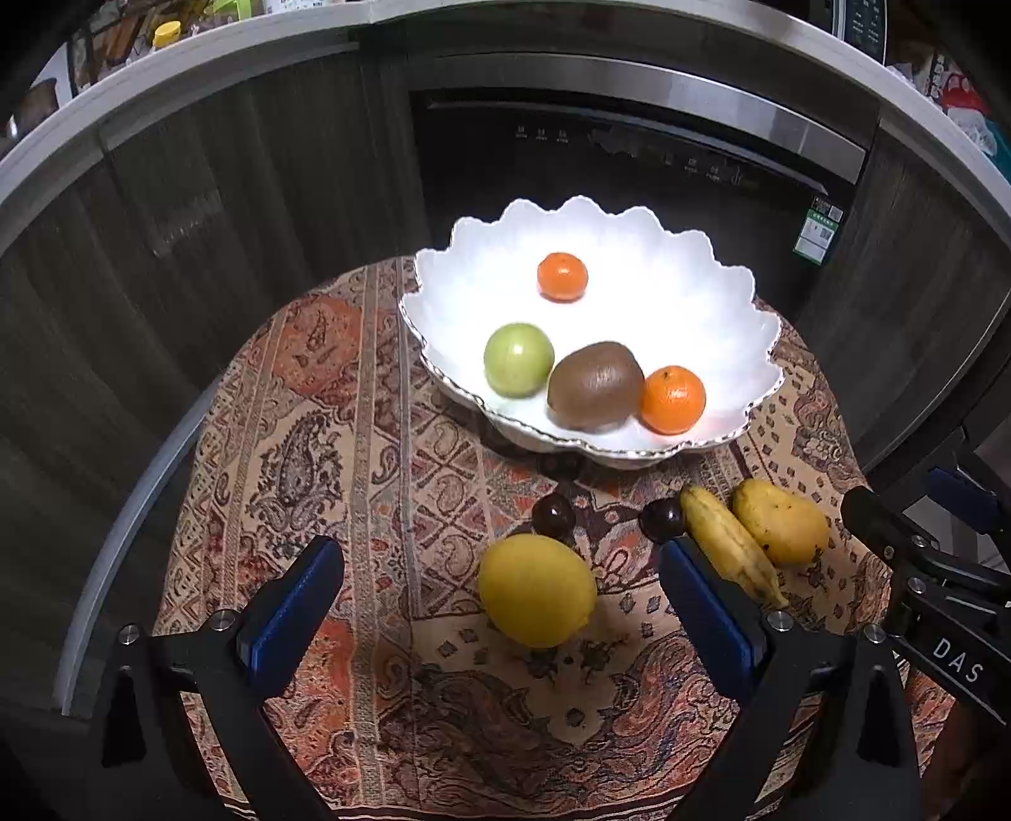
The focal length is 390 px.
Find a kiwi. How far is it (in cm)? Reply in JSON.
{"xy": [594, 389], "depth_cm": 23.0}
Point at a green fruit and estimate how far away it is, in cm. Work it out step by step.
Position in the image: (517, 352)
Endpoints: (518, 323), (518, 396)
Span in the image = 396 - 323 = 73 px
True span ≈ 5.0 cm
Depth = focal length * true span / span in the image = 390 * 5.0 / 73 = 26.7 cm
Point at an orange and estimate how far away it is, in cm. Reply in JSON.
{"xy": [671, 403], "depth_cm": 23.3}
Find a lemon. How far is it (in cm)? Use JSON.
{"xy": [535, 588], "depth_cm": 16.7}
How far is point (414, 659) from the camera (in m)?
0.188
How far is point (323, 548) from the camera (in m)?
0.096
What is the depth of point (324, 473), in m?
0.257
